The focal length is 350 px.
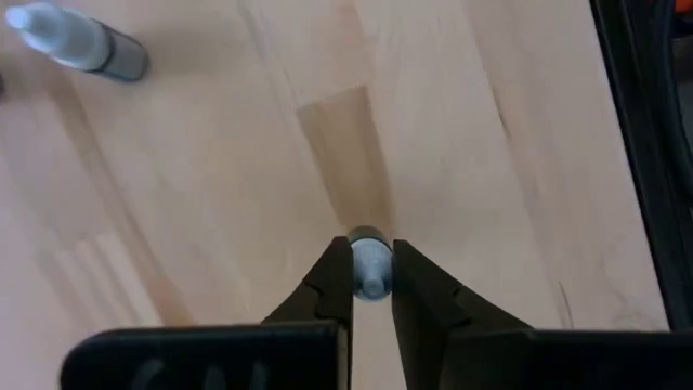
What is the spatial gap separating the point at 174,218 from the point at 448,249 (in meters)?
0.119

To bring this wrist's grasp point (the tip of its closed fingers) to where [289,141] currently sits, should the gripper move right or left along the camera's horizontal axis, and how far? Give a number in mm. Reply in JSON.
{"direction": "left", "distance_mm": 35}

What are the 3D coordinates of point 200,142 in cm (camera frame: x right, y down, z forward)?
(-6.1, -2.3, 14.5)

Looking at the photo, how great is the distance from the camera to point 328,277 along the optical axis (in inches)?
3.04

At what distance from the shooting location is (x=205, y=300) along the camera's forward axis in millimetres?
154

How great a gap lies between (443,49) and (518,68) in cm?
3.2

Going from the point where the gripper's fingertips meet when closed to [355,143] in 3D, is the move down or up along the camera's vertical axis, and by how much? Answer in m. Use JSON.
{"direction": "up", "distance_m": 0.042}

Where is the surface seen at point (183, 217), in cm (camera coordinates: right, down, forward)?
(-7.1, 0.8, 14.9)

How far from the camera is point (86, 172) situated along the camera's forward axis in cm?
14.5

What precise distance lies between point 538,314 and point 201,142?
0.548 feet

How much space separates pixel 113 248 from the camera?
0.491 feet

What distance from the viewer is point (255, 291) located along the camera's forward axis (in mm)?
154

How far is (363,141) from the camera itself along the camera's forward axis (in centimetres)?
14.7

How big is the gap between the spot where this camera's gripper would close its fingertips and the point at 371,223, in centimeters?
4.3

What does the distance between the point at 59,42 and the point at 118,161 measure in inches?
2.08

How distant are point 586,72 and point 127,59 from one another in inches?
7.19

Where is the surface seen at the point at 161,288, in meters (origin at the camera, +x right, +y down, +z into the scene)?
(-0.082, 0.040, 0.153)

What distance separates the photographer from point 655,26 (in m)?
0.143

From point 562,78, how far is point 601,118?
0.025m

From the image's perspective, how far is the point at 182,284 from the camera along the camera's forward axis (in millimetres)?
153

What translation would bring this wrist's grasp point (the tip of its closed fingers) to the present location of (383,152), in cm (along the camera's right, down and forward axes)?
(0.4, -3.8, 3.8)

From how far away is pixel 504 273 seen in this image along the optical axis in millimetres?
156
